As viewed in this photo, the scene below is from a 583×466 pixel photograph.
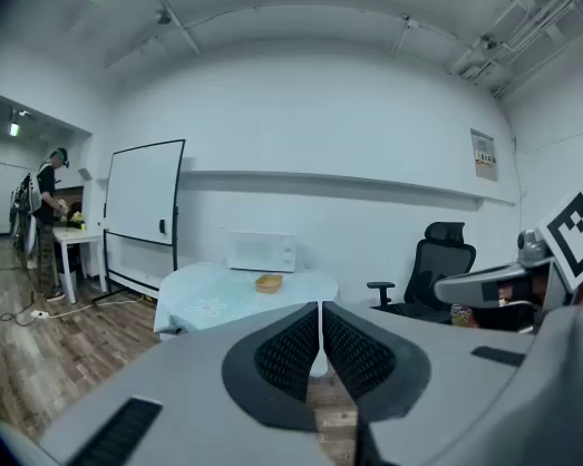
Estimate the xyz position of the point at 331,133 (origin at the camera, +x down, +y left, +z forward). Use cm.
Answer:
(-79.9, -30.4, 118.1)

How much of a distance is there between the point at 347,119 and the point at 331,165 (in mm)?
438

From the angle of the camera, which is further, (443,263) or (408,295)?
(408,295)

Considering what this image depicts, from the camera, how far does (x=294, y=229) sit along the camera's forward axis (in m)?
1.418

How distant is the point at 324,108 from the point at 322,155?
437 millimetres

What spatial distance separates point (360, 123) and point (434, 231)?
1.063 m

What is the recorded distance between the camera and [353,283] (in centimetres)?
138.9

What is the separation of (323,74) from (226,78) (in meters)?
0.951

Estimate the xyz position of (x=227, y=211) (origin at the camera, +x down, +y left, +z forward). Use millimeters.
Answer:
(-189, 572, 1480)

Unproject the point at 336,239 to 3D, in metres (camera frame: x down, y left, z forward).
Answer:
(0.055, -0.374, 1.382)

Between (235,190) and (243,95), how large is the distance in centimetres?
88.3

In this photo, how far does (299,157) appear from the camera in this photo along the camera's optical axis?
122.8 cm

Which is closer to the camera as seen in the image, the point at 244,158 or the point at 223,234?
the point at 244,158

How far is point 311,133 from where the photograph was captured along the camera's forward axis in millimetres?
1201

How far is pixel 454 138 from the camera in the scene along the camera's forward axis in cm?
102.3

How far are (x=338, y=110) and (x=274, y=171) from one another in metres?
0.745

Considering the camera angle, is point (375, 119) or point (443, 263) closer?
point (443, 263)

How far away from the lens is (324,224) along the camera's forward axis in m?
1.386

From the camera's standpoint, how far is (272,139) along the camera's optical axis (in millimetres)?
1244

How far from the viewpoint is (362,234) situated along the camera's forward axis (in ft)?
4.440

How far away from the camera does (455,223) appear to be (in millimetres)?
865
